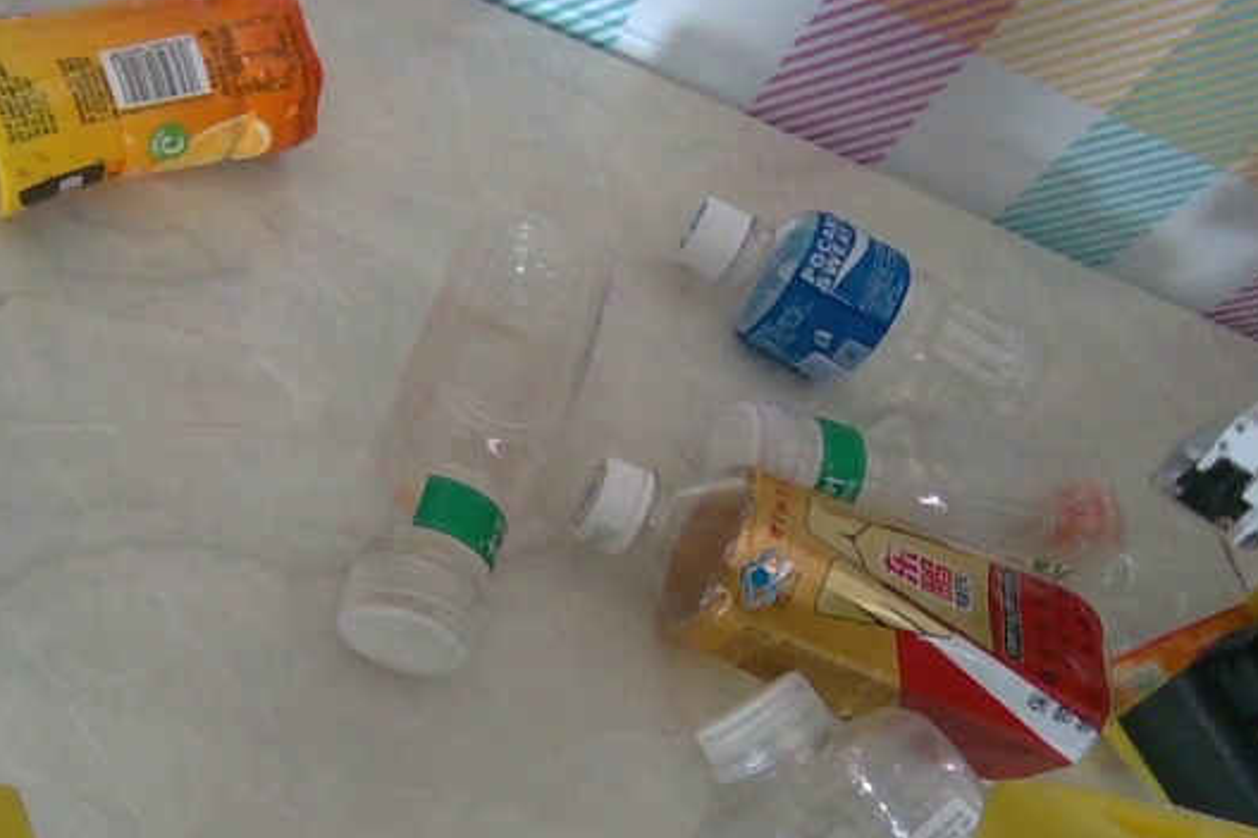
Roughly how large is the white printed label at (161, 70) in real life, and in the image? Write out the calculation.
Actual span: about 3.3 cm
Edges: (108, 81), (204, 62)
Span in pixels = sqrt((204 - 108)^2 + (81 - 62)^2) = 98 px
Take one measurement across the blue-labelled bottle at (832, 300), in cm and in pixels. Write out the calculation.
Actual span: about 15.9 cm
Edges: (690, 230), (1027, 398)
Span in pixels = sqrt((1027 - 690)^2 + (398 - 230)^2) = 377 px
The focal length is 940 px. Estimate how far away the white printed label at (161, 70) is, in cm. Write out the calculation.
Distance = focal length * actual span / span in pixels = 940 * 3.3 / 98 = 31.7 cm
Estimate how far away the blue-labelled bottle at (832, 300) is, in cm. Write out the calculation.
Distance = focal length * actual span / span in pixels = 940 * 15.9 / 377 = 39.6 cm
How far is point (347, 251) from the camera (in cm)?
37.3
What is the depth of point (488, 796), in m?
0.284
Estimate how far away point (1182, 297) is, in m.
0.601
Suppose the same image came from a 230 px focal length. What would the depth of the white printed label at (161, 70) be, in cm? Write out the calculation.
Distance = focal length * actual span / span in pixels = 230 * 3.3 / 98 = 7.7 cm
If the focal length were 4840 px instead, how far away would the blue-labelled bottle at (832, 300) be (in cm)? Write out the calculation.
Distance = focal length * actual span / span in pixels = 4840 * 15.9 / 377 = 204.1 cm
